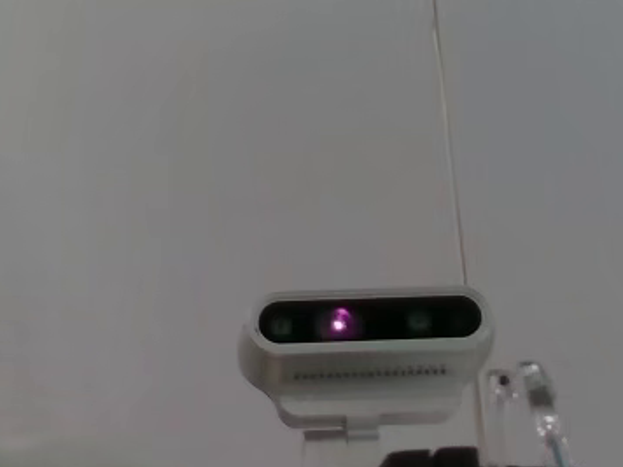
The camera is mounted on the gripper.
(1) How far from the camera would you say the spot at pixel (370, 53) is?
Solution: Approx. 74.0 cm
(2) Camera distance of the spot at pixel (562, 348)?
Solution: Approx. 73.5 cm
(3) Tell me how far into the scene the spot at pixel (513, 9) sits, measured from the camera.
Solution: Approx. 73.4 cm
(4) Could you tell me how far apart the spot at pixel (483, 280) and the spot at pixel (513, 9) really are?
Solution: Approx. 18.9 cm
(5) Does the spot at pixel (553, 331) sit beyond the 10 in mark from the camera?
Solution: Yes
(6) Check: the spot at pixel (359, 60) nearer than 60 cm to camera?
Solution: No
